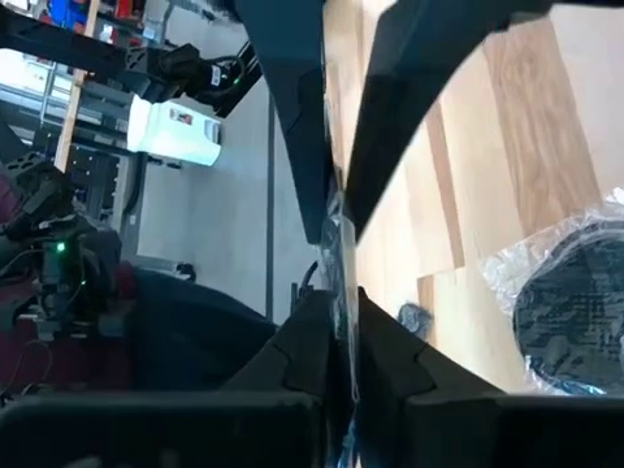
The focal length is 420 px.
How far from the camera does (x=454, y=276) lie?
30.4 centimetres

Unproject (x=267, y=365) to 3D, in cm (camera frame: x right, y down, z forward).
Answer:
(-0.7, 2.1, 6.6)

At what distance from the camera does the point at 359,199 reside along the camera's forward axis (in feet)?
0.394

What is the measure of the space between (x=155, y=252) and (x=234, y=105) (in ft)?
9.456

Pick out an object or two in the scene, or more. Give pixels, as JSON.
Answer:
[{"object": "thin clear packet", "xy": [326, 247]}]

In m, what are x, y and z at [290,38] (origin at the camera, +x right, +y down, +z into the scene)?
(-0.005, -0.046, 0.098)

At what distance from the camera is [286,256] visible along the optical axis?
1.967 metres

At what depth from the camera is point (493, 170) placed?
0.295 metres

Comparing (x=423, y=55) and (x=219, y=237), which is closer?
(x=423, y=55)

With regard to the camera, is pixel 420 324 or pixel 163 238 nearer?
pixel 420 324

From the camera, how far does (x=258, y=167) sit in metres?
2.397

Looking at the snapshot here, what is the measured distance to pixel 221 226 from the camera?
266.0 cm

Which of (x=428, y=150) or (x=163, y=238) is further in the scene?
(x=163, y=238)

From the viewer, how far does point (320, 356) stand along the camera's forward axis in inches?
2.73

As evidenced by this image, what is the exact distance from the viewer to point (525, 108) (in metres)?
0.283

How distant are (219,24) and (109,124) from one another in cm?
117.4

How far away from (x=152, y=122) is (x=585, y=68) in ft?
8.924

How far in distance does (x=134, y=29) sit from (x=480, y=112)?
3980mm
